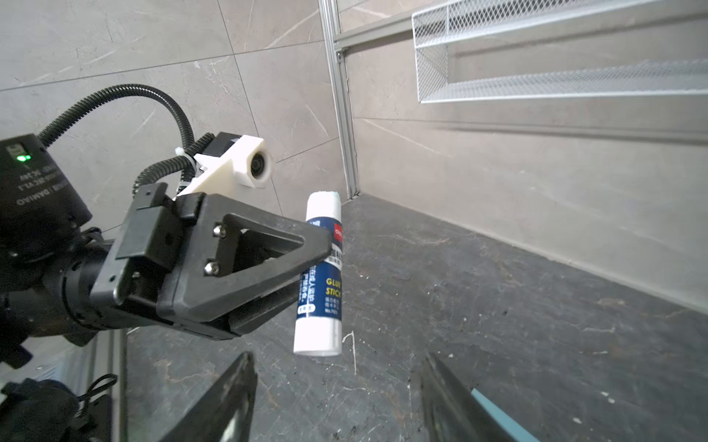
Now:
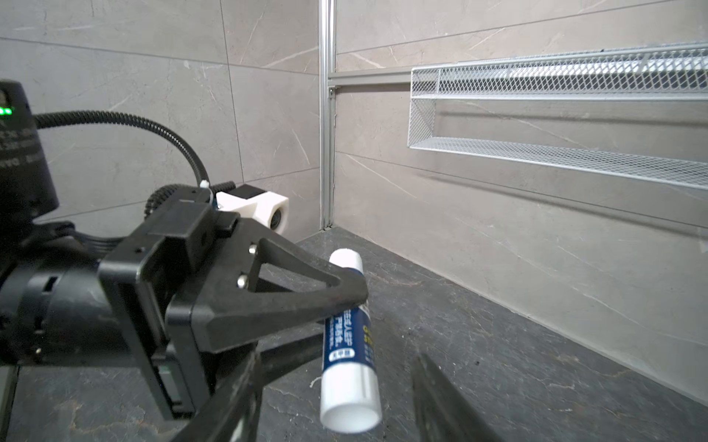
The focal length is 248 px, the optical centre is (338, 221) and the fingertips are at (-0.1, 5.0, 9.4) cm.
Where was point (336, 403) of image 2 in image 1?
[305, 351]
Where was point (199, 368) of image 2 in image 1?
[211, 331]
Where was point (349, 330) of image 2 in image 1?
[312, 287]
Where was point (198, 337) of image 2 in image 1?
[188, 318]
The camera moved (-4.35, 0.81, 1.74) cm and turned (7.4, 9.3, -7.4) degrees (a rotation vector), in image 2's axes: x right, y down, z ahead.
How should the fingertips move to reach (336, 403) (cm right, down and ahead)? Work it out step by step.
In image 1: (305, 351)
Lens distortion: small
With the camera's turn undone = (305, 351) rotated by (-7.4, -9.3, 7.4) degrees = (237, 393)
Disparity in x = 237 - 336 = -99 px
Pixels from centre = 237 - 338 = -101 px
Depth = (focal length * move right - pixels from centre * move ahead) / disparity = (248 * (-4.35) - (-101) * 1.74) / (-99) = (-1078.8 - (-175.74)) / (-99) = -903.06 / (-99) = 9.1 cm
Right of the camera: about -0.1 cm
Down from the camera: about 6.3 cm
From the fingertips = (right, down, depth) - fingertips = (-0.1, 6.3, 9.1) - (-0.1, 5.0, 9.4) = (0.0, 1.3, -0.3) cm
Between the fingers? yes
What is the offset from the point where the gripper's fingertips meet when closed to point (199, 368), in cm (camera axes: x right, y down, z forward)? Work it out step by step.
In image 1: (211, 331)
Lens distortion: small
With the camera's turn undone = (211, 331) rotated by (-7.4, -9.3, 7.4) degrees = (125, 364)
Disparity in x = 125 - 199 = -74 px
Pixels from centre = 125 - 338 = -213 px
Depth = (focal length * move right - pixels from centre * move ahead) / disparity = (248 * (-4.35) - (-213) * 1.74) / (-74) = (-1078.8 - (-370.62)) / (-74) = -708.18 / (-74) = 9.6 cm
Right of the camera: about -5.4 cm
Down from the camera: about 5.3 cm
From the fingertips = (right, down, depth) - fingertips = (-5.4, 5.3, 9.6) - (-0.1, 5.0, 9.4) = (-5.3, 0.3, 0.2) cm
Between the fingers? no
